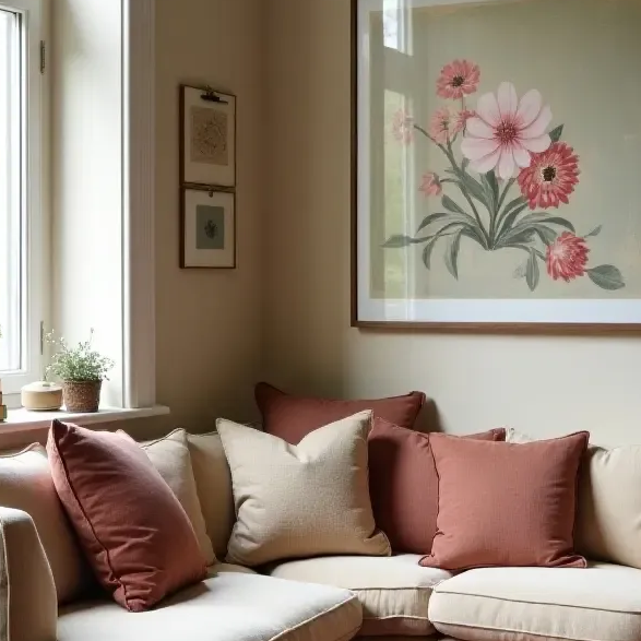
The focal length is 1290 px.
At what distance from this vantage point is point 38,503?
11.0 ft

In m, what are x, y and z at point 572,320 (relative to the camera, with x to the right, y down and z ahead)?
(0.86, 0.00, 4.35)

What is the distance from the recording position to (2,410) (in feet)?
12.3

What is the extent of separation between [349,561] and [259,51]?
2.04m

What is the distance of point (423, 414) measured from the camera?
464cm

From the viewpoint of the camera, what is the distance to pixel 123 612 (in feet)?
10.9

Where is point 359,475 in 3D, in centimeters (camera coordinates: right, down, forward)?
(12, 49, 408)

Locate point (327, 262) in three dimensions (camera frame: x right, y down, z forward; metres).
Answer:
(0.03, -0.21, 4.84)

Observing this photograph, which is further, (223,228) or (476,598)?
(223,228)

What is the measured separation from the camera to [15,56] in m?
4.23

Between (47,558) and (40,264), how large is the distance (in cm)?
133

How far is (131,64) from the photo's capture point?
424 centimetres

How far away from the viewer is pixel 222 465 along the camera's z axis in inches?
164

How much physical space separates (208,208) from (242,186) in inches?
10.7

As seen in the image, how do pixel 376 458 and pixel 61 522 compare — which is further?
pixel 376 458

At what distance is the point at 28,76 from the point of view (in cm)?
425

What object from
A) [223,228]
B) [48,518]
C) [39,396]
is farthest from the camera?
[223,228]

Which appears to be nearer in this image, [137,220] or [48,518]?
[48,518]

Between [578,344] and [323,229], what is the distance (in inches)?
42.6

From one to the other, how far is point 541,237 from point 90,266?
1.51m

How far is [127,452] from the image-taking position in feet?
11.6

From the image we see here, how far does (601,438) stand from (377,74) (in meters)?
1.54

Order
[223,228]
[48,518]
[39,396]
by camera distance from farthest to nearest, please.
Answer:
[223,228]
[39,396]
[48,518]
